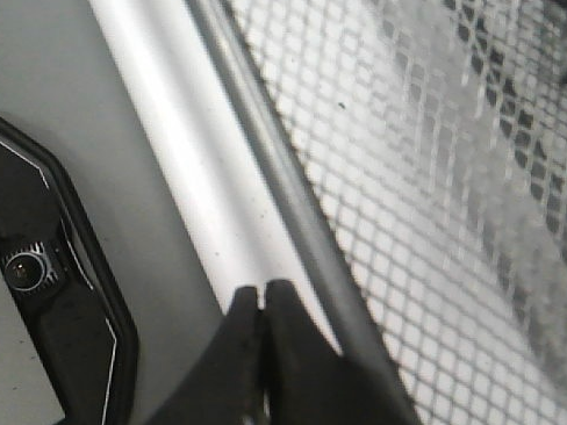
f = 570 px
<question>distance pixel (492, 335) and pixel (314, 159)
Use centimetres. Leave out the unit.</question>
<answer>8.2</answer>
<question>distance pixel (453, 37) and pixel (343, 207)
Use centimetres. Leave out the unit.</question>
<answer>7.0</answer>
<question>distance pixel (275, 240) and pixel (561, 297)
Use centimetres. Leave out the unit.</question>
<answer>9.7</answer>
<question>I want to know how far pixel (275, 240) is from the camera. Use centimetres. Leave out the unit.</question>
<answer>18.9</answer>
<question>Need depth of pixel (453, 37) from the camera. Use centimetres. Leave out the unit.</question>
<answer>19.6</answer>
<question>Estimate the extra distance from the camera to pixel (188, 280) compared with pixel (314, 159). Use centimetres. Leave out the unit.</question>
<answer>72.7</answer>
